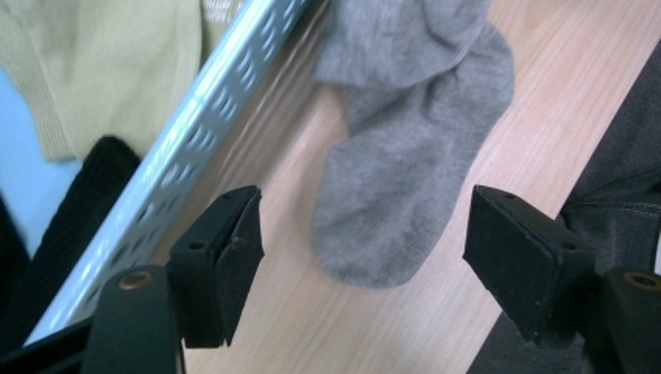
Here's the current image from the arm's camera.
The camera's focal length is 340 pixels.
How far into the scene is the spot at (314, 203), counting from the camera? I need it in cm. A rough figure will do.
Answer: 17 centimetres.
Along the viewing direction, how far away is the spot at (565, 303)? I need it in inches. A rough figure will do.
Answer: Somewhere near 3 inches.
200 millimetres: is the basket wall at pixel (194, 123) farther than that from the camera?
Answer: No
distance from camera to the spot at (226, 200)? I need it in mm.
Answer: The depth is 92 millimetres.
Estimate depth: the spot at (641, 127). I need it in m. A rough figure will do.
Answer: Roughly 0.29 metres.
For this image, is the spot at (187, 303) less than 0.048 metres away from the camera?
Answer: No
